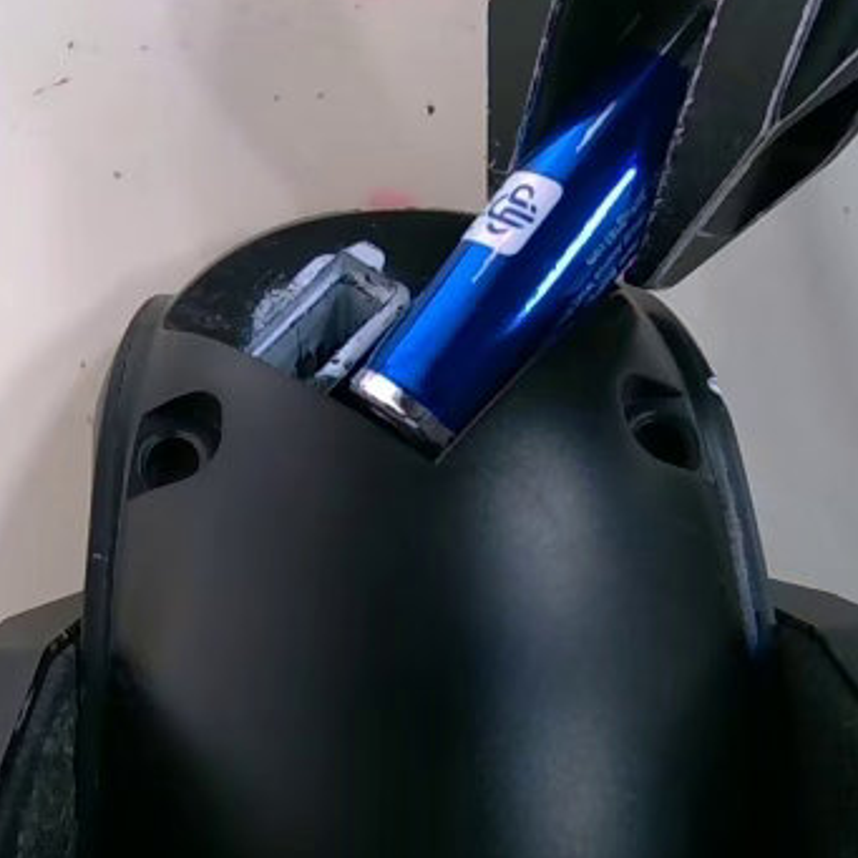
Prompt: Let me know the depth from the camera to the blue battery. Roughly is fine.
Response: 9cm

